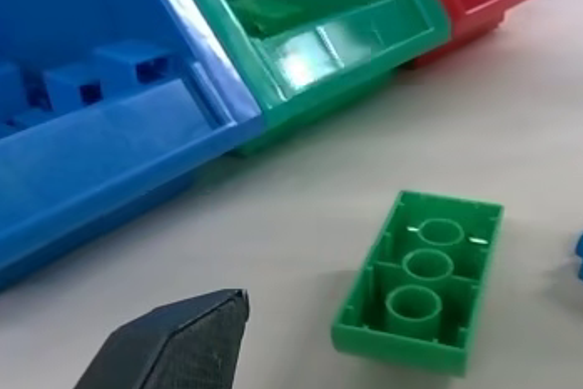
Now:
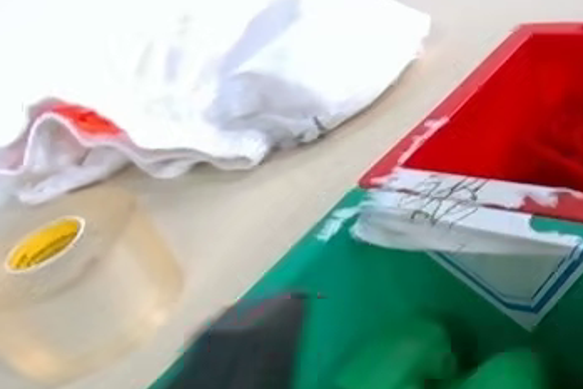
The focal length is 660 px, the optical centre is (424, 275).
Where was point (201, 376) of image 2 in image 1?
on the gripper
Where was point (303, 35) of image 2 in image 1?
out of view
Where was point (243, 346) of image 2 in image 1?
on the gripper
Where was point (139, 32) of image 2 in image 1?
out of view
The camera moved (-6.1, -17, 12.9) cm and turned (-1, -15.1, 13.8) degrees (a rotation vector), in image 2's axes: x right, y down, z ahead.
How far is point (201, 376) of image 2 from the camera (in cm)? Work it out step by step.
In image 1: it moves with the camera, so can't triangulate
Depth by eye ≈ 7.1 cm
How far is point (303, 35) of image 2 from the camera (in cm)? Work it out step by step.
In image 1: out of view, so can't triangulate
Depth by eye ≈ 45.6 cm
